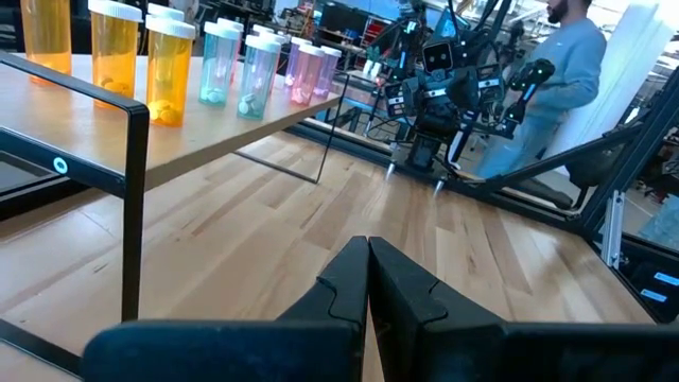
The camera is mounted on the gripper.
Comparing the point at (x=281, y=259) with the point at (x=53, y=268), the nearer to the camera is the point at (x=53, y=268).
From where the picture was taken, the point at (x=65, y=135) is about 17.1 centimeters away.
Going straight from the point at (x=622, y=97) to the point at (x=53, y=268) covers 373.2 centimeters.
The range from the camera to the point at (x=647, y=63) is 274.5 centimeters.
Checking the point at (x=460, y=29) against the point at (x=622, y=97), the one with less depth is the point at (x=460, y=29).
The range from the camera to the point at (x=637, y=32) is 271.9 centimeters.
